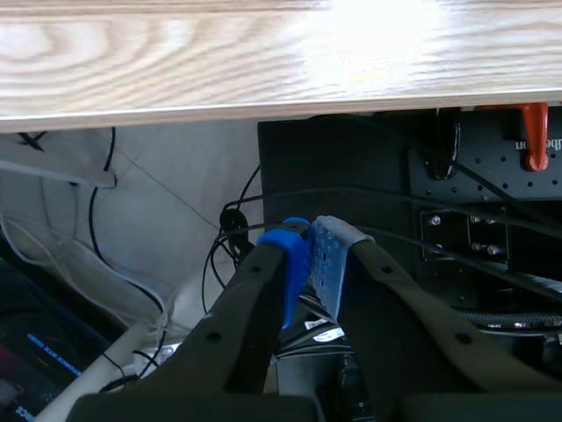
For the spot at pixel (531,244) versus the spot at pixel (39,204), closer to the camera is the spot at pixel (531,244).
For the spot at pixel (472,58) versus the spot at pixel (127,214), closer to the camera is the spot at pixel (472,58).
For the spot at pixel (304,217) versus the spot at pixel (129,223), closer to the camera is the spot at pixel (304,217).
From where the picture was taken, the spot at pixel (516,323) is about 321 mm away.
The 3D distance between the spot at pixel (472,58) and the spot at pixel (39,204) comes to 948 mm.
